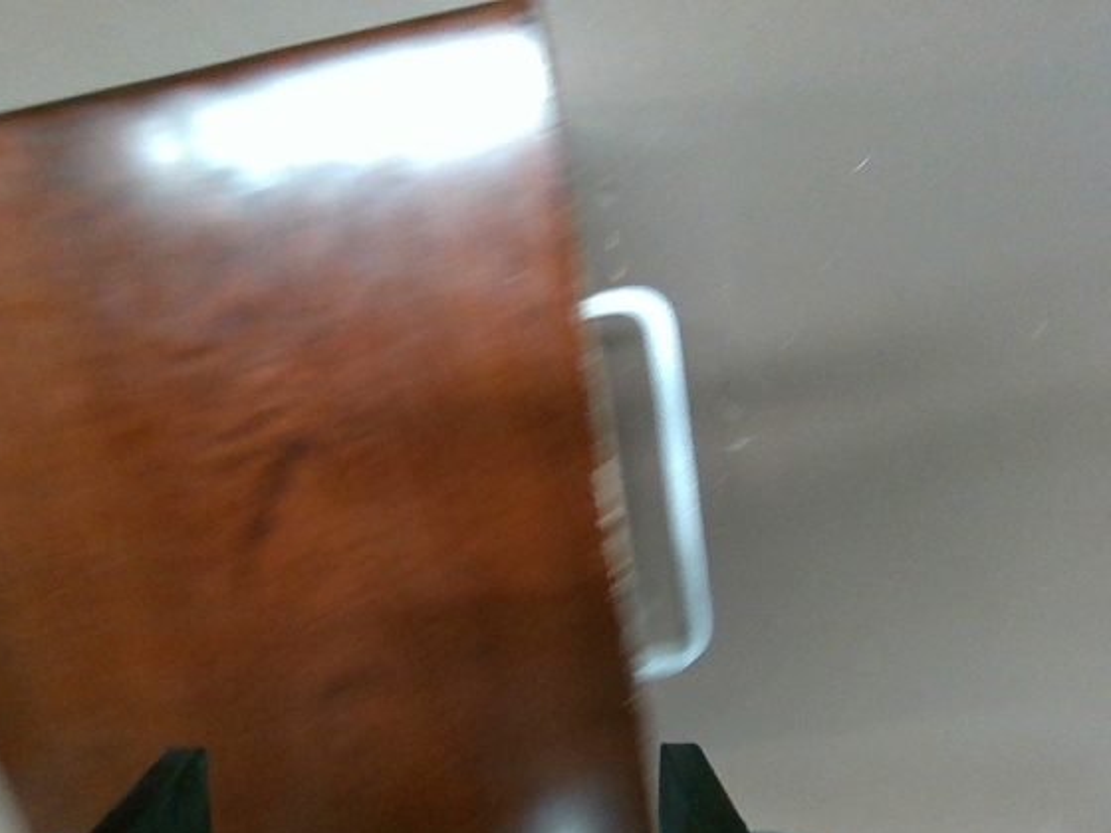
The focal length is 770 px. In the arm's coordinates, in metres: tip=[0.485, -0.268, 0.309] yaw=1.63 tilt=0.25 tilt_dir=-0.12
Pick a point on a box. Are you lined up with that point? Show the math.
Box: pixel (239, 516)
Spot straight below the gripper: (465, 562)
Offset right in the picture ≈ -0.077 m
Offset up in the picture ≈ 0.019 m
Picture right, in the arm's axes = (cos(yaw), sin(yaw)) = (cos(1.63), sin(1.63)) = (-0.059, 0.998)
Picture up, in the arm's axes = (-sin(yaw), cos(yaw)) = (-0.998, -0.059)
Move = offset right × picture right + offset up × picture up = -0.077 × (-0.059, 0.998) + 0.019 × (-0.998, -0.059) = (-0.014, -0.078) m
New position = tip + move = (0.485, -0.268) + (-0.014, -0.078) = (0.471, -0.346) m
Length of the move = √((-0.014)² + (-0.078)²) = 0.079 m
Lined up (within 0.02 m)? 0.079 ≥ 0.02, so no
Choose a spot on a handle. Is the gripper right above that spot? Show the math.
Handle: pixel (679, 476)
Spot straight below the gripper: (465, 562)
Offset right in the picture ≈ 0.117 m
Offset up in the picture ≈ -0.039 m (as if seen from straight overhead; perspective puts the point's pixel above the landing spot)
Picture right, in the arm's axes = (cos(yaw), sin(yaw)) = (cos(1.63), sin(1.63)) = (-0.059, 0.998)
Picture up, in the arm's axes = (-sin(yaw), cos(yaw)) = (-0.998, -0.059)
Move = offset right × picture right + offset up × picture up = 0.117 × (-0.059, 0.998) + (-0.039) × (-0.998, -0.059) = (0.032, 0.119) m
New position = tip + move = (0.485, -0.268) + (0.032, 0.119) = (0.517, -0.149) m
Length of the move = √(0.032² + 0.119²) = 0.123 m
Lined up (within 0.02 m)? 0.123 ≥ 0.02, so no
